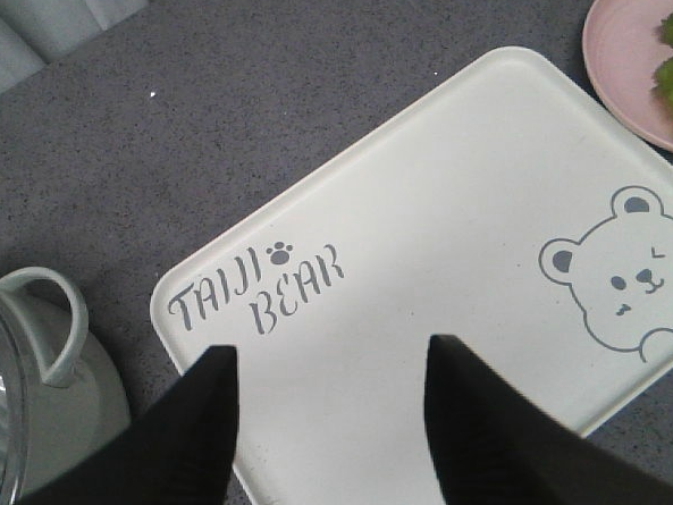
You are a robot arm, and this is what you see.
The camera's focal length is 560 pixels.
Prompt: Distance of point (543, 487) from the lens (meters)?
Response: Roughly 0.067 m

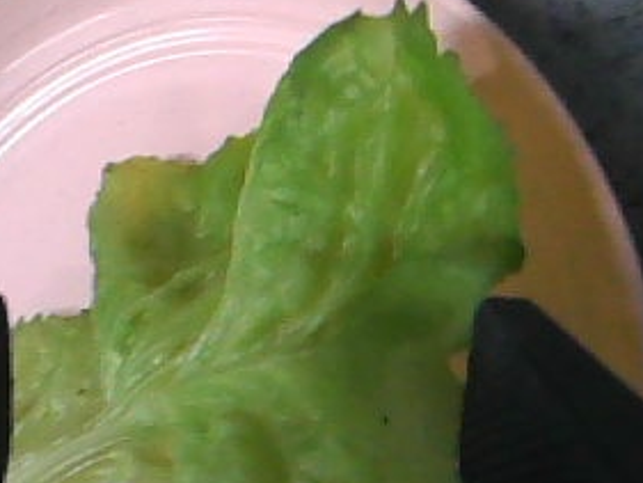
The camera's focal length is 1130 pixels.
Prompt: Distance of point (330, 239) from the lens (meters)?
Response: Roughly 0.180 m

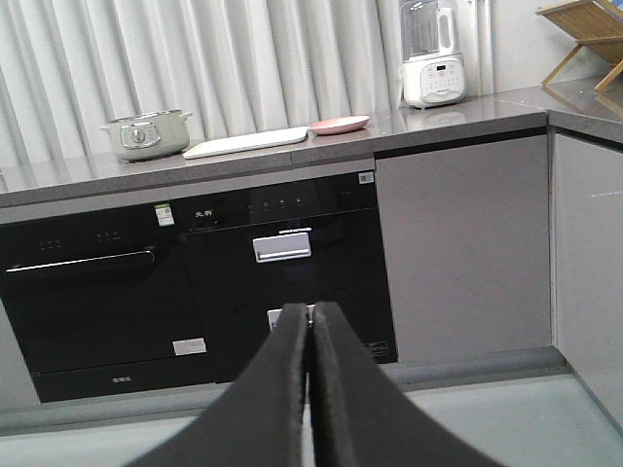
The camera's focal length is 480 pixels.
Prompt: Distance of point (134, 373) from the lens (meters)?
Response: Roughly 1.578 m

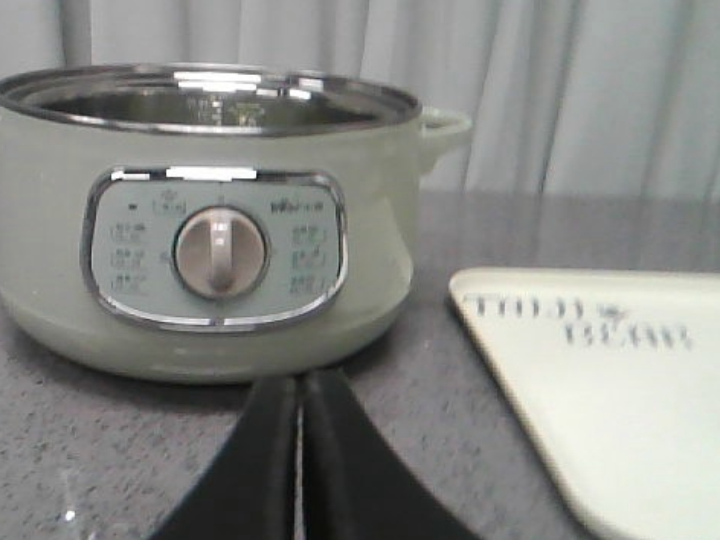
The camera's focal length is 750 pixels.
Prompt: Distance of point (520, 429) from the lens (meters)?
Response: Roughly 0.381 m

